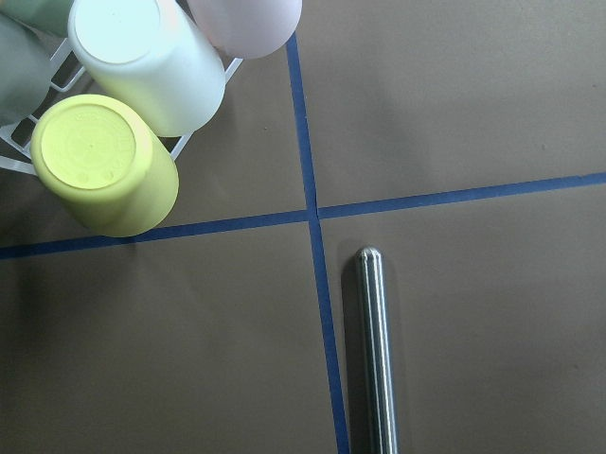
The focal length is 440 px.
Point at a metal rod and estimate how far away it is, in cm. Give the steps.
Location: (369, 257)
Endpoints: (367, 351), (389, 349)
Size in the image = √((389 - 367)² + (351 - 349)²) = 22 px
True size ≈ 1.8 cm
Depth = focal length · true size / size in the image = 440 · 1.8 / 22 = 36.0 cm
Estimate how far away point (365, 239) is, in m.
0.376
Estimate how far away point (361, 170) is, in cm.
37.8
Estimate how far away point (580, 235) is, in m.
0.378
